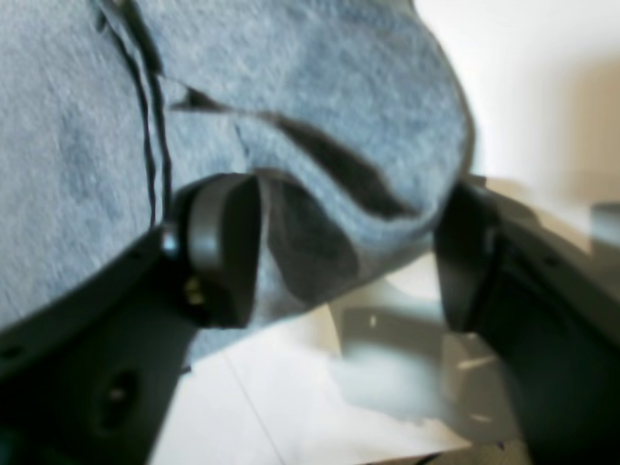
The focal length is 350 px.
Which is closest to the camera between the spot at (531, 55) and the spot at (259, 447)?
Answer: spot at (531, 55)
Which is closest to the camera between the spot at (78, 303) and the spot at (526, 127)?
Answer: spot at (78, 303)
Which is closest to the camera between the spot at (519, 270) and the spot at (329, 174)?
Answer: spot at (519, 270)
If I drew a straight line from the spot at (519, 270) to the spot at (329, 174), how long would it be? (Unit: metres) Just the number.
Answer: 0.06
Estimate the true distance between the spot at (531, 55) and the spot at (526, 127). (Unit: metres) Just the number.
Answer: 0.02
